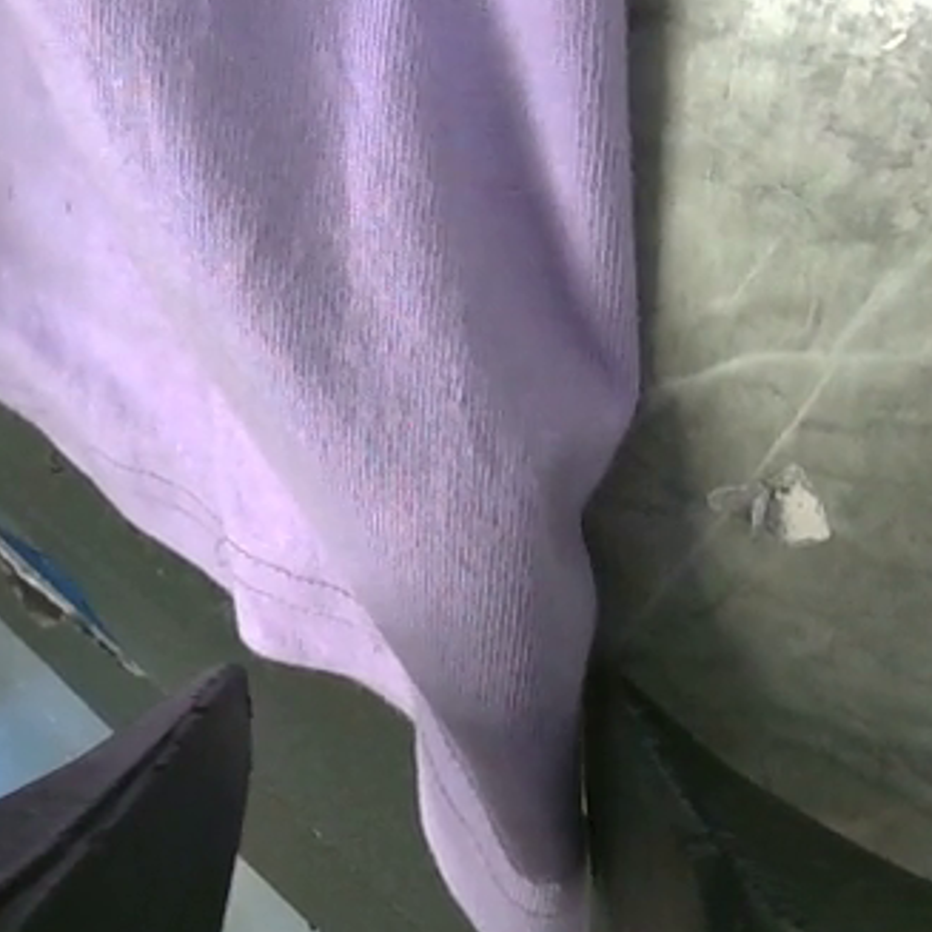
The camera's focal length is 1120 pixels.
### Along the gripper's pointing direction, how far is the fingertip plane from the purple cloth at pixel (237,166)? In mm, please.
12 millimeters

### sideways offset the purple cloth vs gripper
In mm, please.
left 15 millimeters

